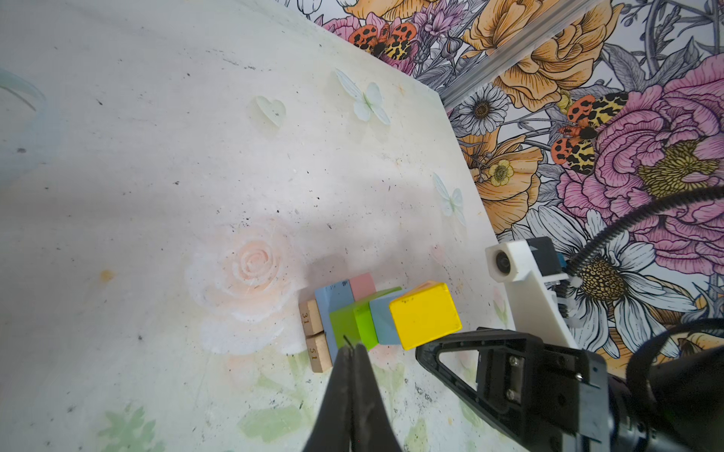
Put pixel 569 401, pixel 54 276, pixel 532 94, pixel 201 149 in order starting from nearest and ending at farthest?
pixel 54 276, pixel 569 401, pixel 201 149, pixel 532 94

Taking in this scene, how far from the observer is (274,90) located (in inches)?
11.16

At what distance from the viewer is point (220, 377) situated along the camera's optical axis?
0.545 feet

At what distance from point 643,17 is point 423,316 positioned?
0.724 meters

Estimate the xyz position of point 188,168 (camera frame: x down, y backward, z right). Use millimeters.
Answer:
(-35, -197, -127)

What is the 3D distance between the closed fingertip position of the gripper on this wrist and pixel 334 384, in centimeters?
2.1

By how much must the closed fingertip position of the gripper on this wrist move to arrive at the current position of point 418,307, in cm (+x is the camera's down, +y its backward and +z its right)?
(0.1, -6.3, 4.1)

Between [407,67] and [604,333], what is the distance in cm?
69.7

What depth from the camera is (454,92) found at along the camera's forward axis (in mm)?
705

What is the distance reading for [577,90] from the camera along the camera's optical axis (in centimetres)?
55.0

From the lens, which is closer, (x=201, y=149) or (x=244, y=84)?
(x=201, y=149)

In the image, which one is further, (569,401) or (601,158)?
(601,158)

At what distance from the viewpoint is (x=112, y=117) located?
0.175 meters

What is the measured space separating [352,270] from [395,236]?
9.5cm

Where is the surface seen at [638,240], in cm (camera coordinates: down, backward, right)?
(4.2, -50.6, 56.9)

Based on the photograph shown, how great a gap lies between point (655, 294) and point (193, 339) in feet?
2.533

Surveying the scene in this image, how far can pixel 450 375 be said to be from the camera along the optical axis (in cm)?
18.9

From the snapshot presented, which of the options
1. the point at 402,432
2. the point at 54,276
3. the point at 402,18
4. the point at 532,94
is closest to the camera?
the point at 54,276

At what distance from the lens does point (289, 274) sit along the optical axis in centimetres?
22.2

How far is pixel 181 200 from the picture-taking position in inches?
7.33

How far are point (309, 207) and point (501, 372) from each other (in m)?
0.208

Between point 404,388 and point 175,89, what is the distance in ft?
1.104

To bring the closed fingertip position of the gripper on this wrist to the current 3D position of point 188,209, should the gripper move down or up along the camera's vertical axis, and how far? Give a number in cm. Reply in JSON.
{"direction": "up", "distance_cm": 5.6}

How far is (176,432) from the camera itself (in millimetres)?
145

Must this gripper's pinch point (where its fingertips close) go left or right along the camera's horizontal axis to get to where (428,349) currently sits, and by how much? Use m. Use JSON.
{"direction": "right", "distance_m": 0.058}

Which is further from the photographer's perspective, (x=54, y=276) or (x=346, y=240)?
(x=346, y=240)

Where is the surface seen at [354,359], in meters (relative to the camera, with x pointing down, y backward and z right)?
(0.044, -0.084, 0.000)
